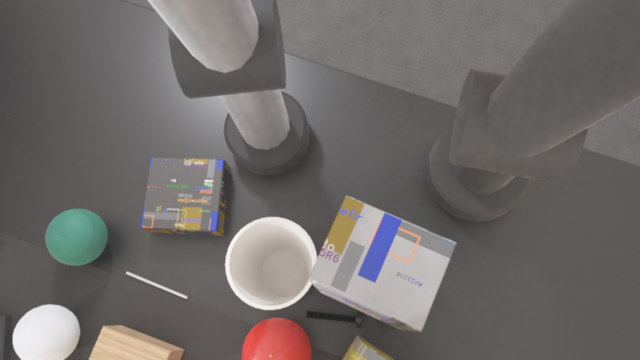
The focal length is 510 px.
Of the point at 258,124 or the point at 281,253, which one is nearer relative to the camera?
the point at 258,124

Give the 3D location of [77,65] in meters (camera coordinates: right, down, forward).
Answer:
(-0.285, -0.135, 0.605)

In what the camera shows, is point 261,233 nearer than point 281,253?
Yes

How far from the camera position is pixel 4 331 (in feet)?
1.681

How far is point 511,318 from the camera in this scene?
50.2cm

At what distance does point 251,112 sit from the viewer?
17.13 inches

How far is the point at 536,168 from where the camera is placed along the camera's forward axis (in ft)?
1.268

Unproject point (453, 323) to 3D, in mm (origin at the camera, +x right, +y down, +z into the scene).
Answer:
(131, 141, 504)

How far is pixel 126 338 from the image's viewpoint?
1.558 feet

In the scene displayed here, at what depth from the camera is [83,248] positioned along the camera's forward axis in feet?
1.625

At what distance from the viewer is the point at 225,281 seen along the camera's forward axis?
52.7 centimetres

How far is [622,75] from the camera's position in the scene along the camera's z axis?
0.704ft

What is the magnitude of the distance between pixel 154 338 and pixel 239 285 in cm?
13.5

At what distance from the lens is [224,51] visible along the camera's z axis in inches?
12.71

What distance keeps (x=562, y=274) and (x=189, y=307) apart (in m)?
0.374

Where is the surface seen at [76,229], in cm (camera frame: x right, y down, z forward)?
(-23.4, 4.8, 49.3)

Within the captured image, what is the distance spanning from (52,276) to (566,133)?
19.71 inches

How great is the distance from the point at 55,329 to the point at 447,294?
37.3 cm

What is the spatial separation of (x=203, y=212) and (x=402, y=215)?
0.670 ft

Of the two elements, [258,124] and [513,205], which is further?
[513,205]

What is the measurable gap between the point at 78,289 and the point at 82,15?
0.328 metres
